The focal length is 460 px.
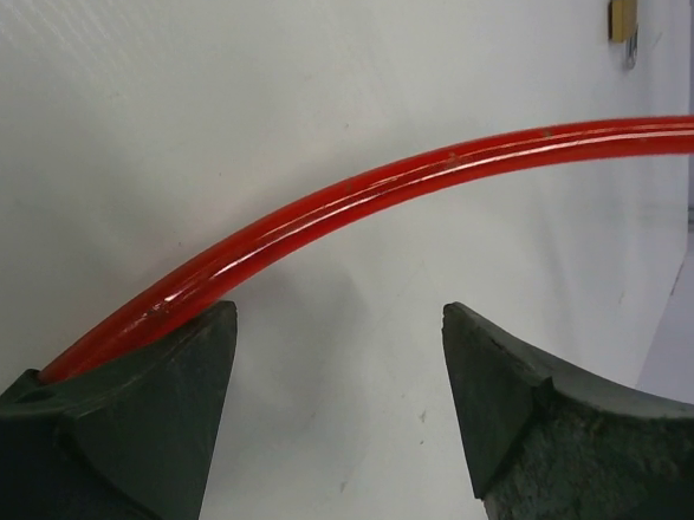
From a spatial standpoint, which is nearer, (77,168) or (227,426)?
(77,168)

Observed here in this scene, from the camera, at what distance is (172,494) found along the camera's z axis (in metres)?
0.098

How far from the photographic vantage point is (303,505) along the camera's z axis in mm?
196

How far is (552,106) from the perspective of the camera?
0.304m

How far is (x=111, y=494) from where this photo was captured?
2.84 inches

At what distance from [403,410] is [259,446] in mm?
89

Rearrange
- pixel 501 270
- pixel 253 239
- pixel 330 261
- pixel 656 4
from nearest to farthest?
pixel 253 239, pixel 330 261, pixel 501 270, pixel 656 4

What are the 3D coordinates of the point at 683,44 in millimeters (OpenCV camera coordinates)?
(369, -237, 507)

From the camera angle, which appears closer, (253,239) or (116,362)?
(116,362)

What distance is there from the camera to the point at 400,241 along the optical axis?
214 millimetres

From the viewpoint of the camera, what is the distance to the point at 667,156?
53.5 cm

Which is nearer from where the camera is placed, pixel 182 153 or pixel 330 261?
pixel 182 153

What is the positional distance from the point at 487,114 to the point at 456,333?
6.29 inches

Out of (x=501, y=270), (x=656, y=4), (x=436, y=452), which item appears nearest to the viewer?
(x=436, y=452)

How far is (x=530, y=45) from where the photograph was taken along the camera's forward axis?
0.270 metres

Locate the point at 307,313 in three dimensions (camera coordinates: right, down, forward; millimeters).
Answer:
(-15, 21, 180)

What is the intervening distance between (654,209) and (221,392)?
55.6cm

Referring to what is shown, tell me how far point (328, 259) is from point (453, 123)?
0.101 metres

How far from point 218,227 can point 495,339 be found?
9.0 centimetres

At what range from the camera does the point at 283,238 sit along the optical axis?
0.117 metres

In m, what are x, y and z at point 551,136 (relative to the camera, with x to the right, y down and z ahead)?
(0.054, -0.033, 0.123)

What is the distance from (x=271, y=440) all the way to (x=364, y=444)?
0.058m

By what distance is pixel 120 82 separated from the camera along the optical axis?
12.1 cm
